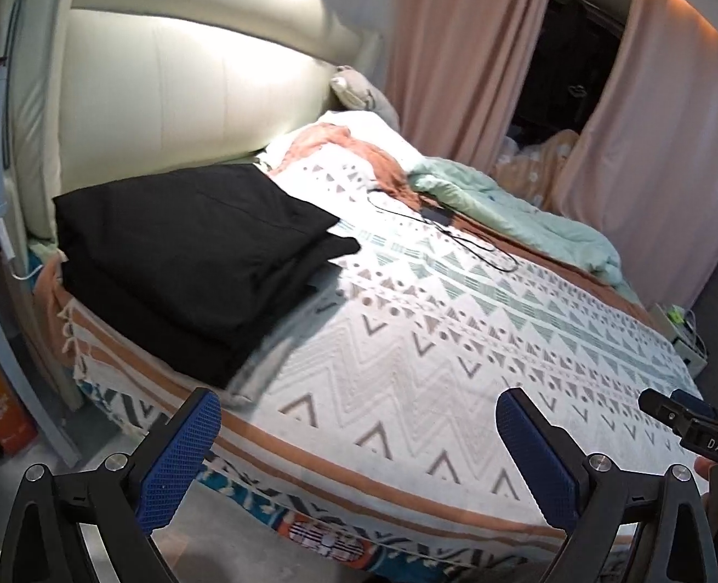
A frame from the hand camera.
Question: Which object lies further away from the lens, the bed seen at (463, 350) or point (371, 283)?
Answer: Point (371, 283).

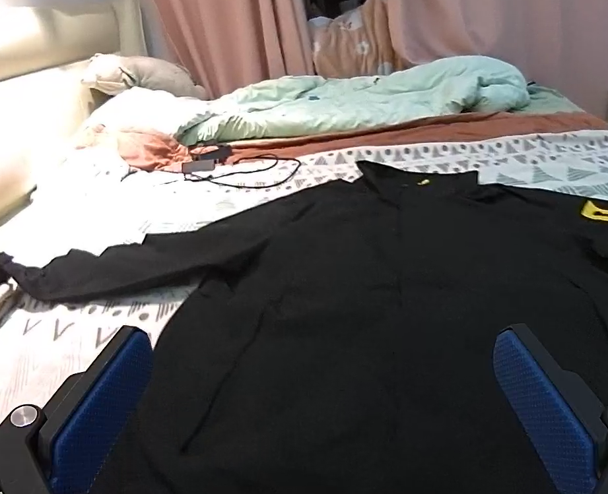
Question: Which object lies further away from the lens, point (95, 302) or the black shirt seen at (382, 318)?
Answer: Point (95, 302).

